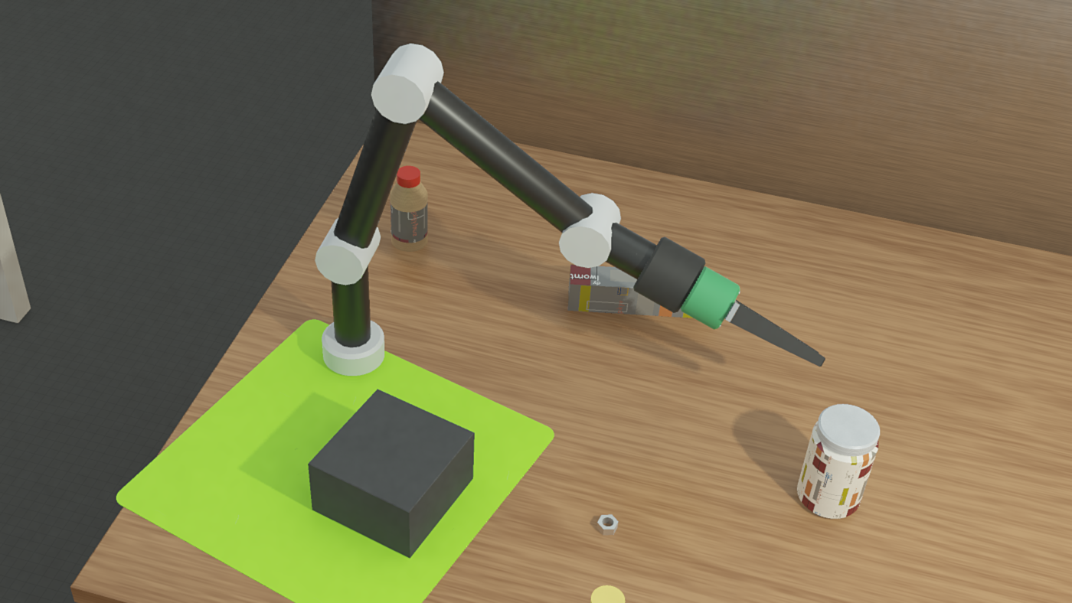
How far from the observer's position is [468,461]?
4.728 ft

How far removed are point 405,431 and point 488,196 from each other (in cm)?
52.5

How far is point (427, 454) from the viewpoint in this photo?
4.591 ft

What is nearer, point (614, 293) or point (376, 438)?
point (376, 438)

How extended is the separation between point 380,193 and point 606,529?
0.425m

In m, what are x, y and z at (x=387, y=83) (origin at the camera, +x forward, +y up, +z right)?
(1.304, 0.210, -0.143)

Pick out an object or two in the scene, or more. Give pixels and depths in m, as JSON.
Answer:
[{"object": "nut", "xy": [607, 520], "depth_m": 1.437}, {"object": "jar", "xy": [838, 461], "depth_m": 1.395}]

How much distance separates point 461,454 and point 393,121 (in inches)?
13.90

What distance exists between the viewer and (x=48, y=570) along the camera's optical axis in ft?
7.388

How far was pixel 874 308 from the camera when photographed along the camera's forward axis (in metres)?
1.723

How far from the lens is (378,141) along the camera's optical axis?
1.365m

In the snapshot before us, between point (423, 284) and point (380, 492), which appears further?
point (423, 284)

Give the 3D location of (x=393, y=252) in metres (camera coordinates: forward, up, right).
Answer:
(1.758, 0.064, -0.186)

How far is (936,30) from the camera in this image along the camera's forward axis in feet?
5.482

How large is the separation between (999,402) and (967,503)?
0.176m

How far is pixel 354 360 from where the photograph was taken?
5.127 ft

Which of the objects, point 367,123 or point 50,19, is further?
point 50,19

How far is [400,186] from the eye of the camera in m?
1.704
